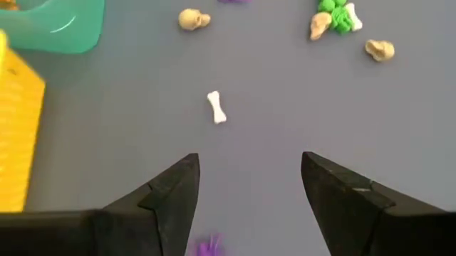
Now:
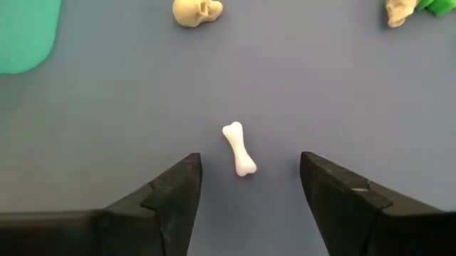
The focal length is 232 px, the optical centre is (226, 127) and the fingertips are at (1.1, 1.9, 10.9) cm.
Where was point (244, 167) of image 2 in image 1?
[219, 118]
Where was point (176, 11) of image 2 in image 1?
[180, 19]
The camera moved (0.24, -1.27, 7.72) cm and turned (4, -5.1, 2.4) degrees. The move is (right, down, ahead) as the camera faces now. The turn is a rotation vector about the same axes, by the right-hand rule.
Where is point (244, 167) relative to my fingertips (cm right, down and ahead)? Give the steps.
Match in image 1: (219, 118)
Lens distortion: small
Corrected for the turn = (219, 118) rotated by (-4, 5.1, -2.4) degrees = (240, 134)
Disparity in y = 134 − 167 = -33 px
Pixels from centre = 134 − 127 = 7 px
Depth = (focal length × move down − pixels from centre × move ahead) ÷ disparity = (232 × (-1.27) − 7 × 7.72) ÷ (-33) = (-294.64 − 54.04) ÷ (-33) = -348.68 ÷ (-33) = 10.6 cm
Right of the camera = (x − centre x) × depth ÷ focal length = (244 − 226) × 10.6 ÷ 232 = 0.8 cm
Down from the camera = (y − centre y) × depth ÷ focal length = (167 − 127) × 10.6 ÷ 232 = 1.8 cm
Offset = (right, down, depth) − fingertips = (0.8, 1.8, 10.6) − (1.1, 1.9, 10.9) = (-0.3, -0.1, -0.3) cm
Between the fingers? yes
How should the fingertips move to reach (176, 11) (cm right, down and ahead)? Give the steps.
Match in image 1: (180, 19)
Lens distortion: small
Corrected for the turn = (180, 19) rotated by (-4, 5.1, -2.4) degrees = (198, 41)
Disparity in y = 41 − 11 = 30 px
Pixels from centre = 41 − 127 = -86 px
Depth = (focal length × move down − pixels from centre × move ahead) ÷ disparity = (232 × (-1.27) − (-86) × 7.72) ÷ 30 = (-294.64 − (-663.92)) ÷ 30 = 369.28 ÷ 30 = 12.3 cm
Right of the camera = (x − centre x) × depth ÷ focal length = (176 − 226) × 12.3 ÷ 232 = -2.7 cm
Down from the camera = (y − centre y) × depth ÷ focal length = (11 − 127) × 12.3 ÷ 232 = -6.2 cm
Offset = (right, down, depth) − fingertips = (-2.7, -6.2, 12.3) − (1.1, 1.9, 10.9) = (-3.8, -8.1, 1.4) cm
Between the fingers? no
